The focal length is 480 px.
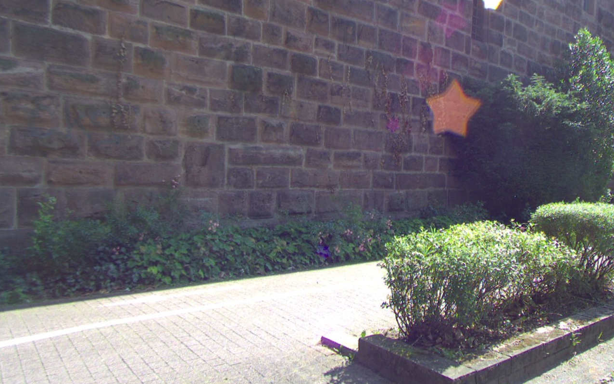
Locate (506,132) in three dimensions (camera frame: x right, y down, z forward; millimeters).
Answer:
(4457, -1290, 10245)

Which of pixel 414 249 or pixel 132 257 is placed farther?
pixel 414 249

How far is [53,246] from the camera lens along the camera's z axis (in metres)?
5.62

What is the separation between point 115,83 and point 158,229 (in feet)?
6.50

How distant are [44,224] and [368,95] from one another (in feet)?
19.7

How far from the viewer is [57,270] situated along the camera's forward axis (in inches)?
214

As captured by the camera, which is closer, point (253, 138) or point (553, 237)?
point (553, 237)

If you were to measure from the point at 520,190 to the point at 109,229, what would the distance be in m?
8.40

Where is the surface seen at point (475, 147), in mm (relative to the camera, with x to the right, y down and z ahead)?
(3933, -1007, 10791)

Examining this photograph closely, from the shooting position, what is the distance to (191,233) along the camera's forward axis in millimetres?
6616

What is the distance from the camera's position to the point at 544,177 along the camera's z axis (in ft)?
34.6

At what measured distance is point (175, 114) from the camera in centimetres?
727

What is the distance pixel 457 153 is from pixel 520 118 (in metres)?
1.63

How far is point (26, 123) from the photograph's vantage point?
6242 mm

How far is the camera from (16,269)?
5.57m

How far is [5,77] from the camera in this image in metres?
6.04

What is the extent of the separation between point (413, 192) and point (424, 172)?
54 centimetres

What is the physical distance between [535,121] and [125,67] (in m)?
8.64

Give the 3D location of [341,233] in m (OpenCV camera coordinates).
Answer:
(0.54, 0.62, 7.36)

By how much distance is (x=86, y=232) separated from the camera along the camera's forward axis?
19.8ft

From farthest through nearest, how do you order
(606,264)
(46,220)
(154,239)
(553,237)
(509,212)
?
(509,212) → (606,264) → (154,239) → (46,220) → (553,237)

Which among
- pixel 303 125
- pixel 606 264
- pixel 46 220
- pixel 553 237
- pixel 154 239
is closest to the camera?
pixel 553 237

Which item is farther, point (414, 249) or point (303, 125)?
point (303, 125)
